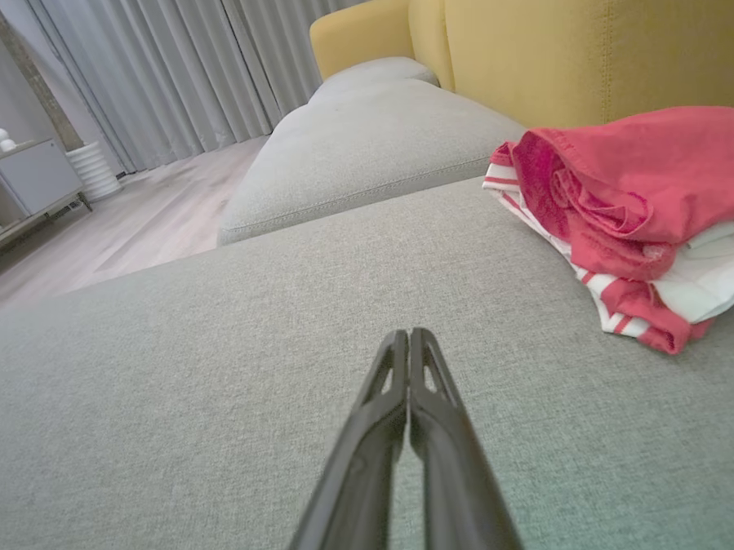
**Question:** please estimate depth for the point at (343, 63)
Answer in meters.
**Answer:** 2.68 meters

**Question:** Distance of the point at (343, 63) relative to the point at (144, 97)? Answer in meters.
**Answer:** 1.90 meters

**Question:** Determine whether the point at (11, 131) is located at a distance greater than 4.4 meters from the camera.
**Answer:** Nope

